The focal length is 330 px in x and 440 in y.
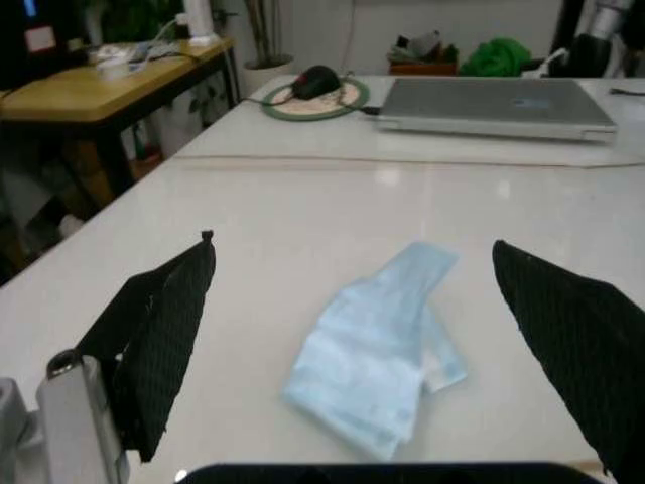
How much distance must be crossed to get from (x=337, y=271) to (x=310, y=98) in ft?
1.374

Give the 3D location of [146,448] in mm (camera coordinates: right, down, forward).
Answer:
(-41, 36, 75)

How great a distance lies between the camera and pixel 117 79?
3.556ft

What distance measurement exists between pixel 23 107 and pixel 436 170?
1.175m

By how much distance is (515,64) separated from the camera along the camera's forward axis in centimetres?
179.3

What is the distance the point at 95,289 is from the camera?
1.036 ft

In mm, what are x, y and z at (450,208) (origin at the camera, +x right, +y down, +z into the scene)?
(143, -30, 358)

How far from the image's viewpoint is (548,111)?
0.469 metres

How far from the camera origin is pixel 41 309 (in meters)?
0.302

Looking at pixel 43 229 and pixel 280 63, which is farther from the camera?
pixel 280 63

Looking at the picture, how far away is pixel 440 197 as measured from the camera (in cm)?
37.5

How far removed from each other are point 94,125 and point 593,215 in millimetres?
1101

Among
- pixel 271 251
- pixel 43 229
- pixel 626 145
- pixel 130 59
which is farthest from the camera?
pixel 43 229

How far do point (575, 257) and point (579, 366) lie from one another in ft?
0.864

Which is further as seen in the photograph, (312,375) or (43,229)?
(43,229)

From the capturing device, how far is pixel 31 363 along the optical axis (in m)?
0.260

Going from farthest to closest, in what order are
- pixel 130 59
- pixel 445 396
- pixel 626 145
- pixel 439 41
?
pixel 439 41
pixel 130 59
pixel 626 145
pixel 445 396

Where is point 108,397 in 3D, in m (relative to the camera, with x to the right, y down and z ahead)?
(-0.045, 0.024, 0.068)

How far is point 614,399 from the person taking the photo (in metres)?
0.074

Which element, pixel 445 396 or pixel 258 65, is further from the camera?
pixel 258 65

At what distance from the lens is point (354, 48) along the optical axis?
2.318 meters

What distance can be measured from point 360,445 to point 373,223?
0.192 meters

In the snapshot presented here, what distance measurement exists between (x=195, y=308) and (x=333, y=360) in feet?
0.439
